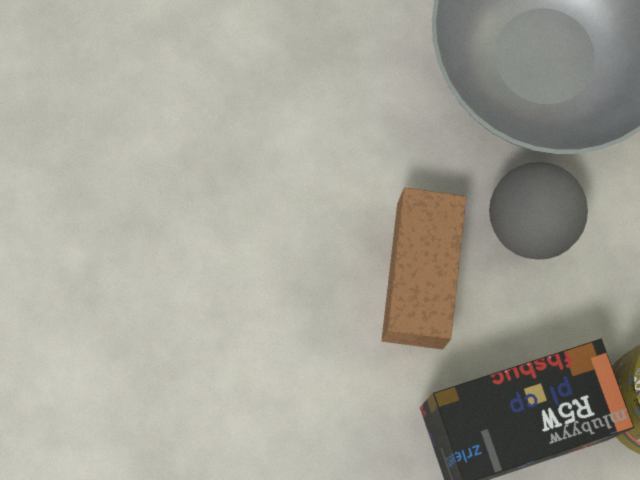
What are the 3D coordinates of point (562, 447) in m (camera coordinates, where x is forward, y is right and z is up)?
(1.102, 0.154, -0.132)

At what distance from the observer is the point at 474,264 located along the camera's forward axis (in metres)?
1.203

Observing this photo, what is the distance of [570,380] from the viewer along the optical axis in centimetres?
111.1

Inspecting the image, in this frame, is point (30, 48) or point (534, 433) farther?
point (30, 48)

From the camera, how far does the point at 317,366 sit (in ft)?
3.876

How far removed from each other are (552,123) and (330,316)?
20.8 cm

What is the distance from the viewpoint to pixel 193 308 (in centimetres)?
118.5

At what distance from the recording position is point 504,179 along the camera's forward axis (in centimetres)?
117.0

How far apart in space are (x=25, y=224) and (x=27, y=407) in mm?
126

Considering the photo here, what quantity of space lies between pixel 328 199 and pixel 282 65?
103 mm

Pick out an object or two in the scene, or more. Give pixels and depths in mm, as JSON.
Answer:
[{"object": "ball", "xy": [538, 210], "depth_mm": 1146}]

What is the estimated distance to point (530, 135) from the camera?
120.3 cm

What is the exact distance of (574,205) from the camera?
1.154 meters

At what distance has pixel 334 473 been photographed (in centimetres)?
116.6

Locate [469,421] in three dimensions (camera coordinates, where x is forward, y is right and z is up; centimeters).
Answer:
(110.2, 9.5, -11.5)

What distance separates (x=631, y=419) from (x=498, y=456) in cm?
9.3

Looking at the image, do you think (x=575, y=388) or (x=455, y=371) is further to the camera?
(x=455, y=371)
